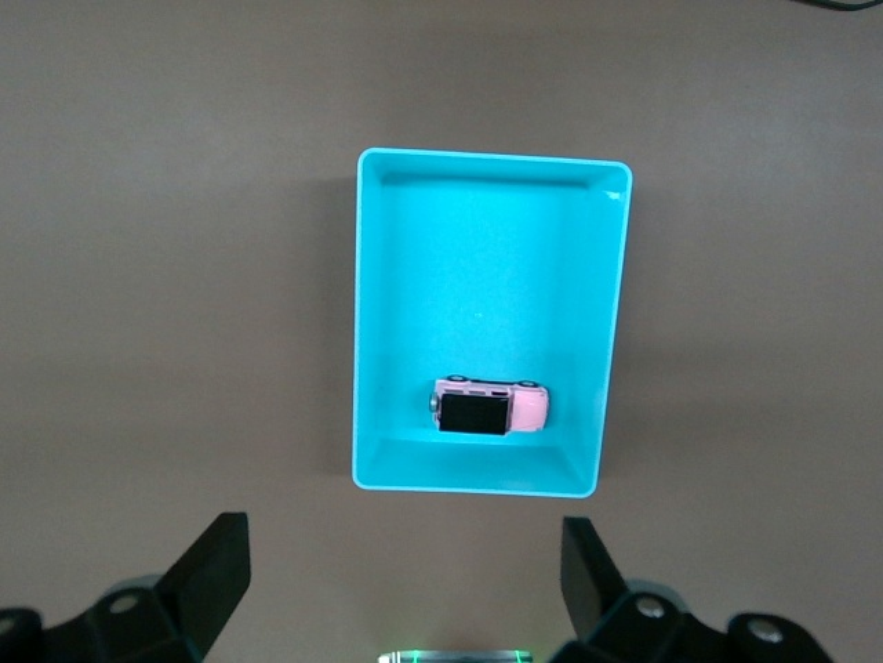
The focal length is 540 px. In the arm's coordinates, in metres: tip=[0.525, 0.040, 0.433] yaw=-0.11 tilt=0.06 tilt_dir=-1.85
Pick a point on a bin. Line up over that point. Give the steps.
Bin: at (400, 304)
Where the gripper would land: (435, 319)
Error right in the image ≈ -0.038 m
Error up in the image ≈ 0.018 m
Image right, in the arm's axes = (cos(yaw), sin(yaw)) = (cos(-0.11), sin(-0.11)) = (0.994, -0.110)
Image up, in the arm's axes = (-sin(yaw), cos(yaw)) = (0.110, 0.994)
Move = error right × image right + error up × image up = -0.038 × (0.994, -0.110) + 0.018 × (0.110, 0.994) = (-0.036, 0.022) m
New position = tip + move = (0.525, 0.040) + (-0.036, 0.022) = (0.489, 0.062) m
Length of the move = √((-0.036)² + 0.022²) = 0.042 m
Already lined up (within 0.02 m)? 0.042 ≥ 0.02, so no
